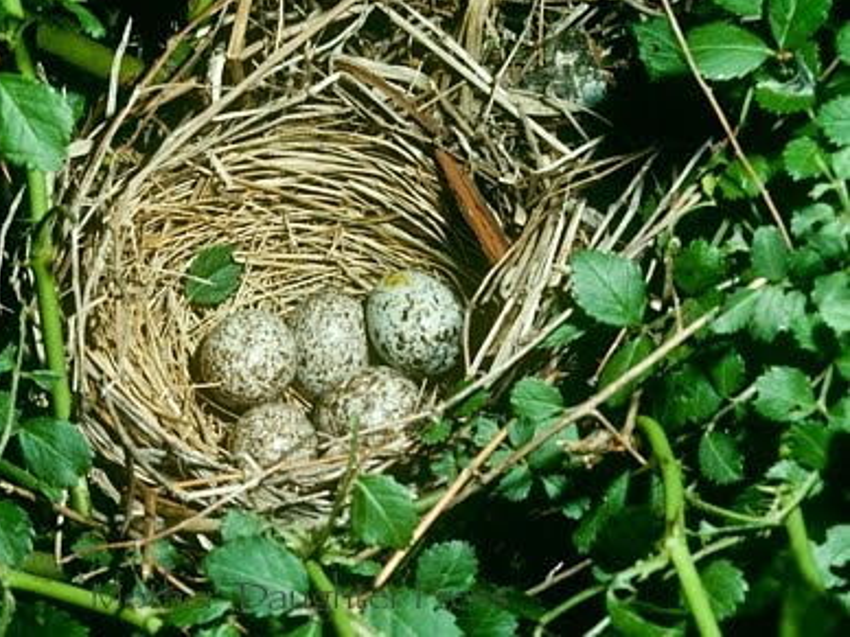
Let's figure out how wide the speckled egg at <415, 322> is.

1.8 centimetres

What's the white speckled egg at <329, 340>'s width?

1.4 centimetres

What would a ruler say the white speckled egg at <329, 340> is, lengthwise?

2.1 centimetres

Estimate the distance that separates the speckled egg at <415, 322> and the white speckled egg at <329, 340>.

2.1 centimetres

